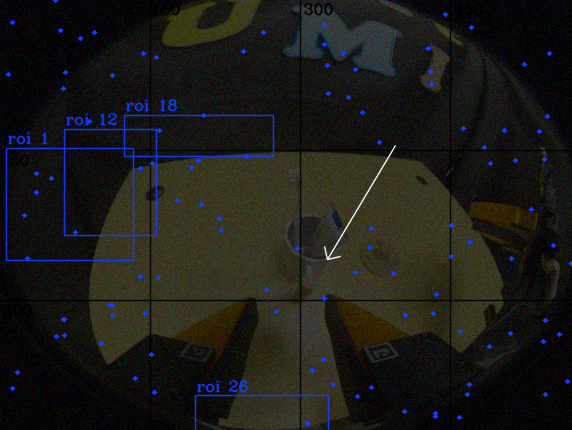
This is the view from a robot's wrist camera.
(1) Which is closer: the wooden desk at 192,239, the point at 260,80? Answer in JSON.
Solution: {"result": "wooden desk at 192,239"}
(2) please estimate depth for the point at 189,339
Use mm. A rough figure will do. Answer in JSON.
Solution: {"result_mm": 73}
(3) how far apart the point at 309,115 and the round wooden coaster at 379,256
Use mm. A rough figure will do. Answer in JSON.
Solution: {"result_mm": 503}
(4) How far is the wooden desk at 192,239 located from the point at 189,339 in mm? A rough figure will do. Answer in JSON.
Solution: {"result_mm": 312}
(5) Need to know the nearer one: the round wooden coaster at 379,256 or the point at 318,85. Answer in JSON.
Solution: {"result": "round wooden coaster at 379,256"}
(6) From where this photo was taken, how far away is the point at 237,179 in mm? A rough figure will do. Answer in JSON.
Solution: {"result_mm": 493}
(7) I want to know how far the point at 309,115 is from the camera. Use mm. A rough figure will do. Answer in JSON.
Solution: {"result_mm": 527}
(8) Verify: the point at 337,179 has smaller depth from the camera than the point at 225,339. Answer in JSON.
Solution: {"result": false}
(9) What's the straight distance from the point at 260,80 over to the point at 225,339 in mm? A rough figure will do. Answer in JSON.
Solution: {"result_mm": 620}
